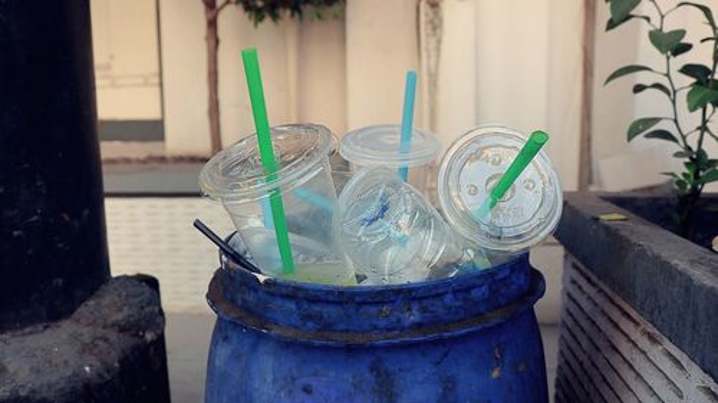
Between the spot at pixel column 38, row 307 and the blue plastic barrel, which is at greater depth?
A. the spot at pixel column 38, row 307 B. the blue plastic barrel
A. the spot at pixel column 38, row 307
depth from camera for the rusty metal rim
A. 152.5 cm B. 87.4 cm C. 50.0 cm D. 266.3 cm
B. 87.4 cm
What's the camera depth reading for the domed plastic lid @ column 249, row 167?
A. 28.4 cm B. 96.6 cm C. 52.4 cm
B. 96.6 cm
Distance of the green drinking straw @ column 267, row 154 from camera < 50 cm?
A. No B. Yes
A. No
Find the distance between the spot at pixel column 88, row 303 and the camera.
A. 26.6 cm B. 54.6 cm C. 112.1 cm D. 230.2 cm
C. 112.1 cm
Estimate depth: the clear plastic cup @ column 296, row 198.
A. 94.7 cm B. 57.4 cm C. 257.6 cm D. 156.2 cm
A. 94.7 cm
The clear plastic cup @ column 296, row 198 from the green drinking straw @ column 267, row 154, distance?
A. 23.2 cm B. 2.4 cm C. 10.9 cm D. 5.1 cm
D. 5.1 cm
Say the depth of the spot at pixel column 404, row 303.
A. 47.5 cm B. 295.4 cm C. 87.4 cm D. 160.7 cm
C. 87.4 cm
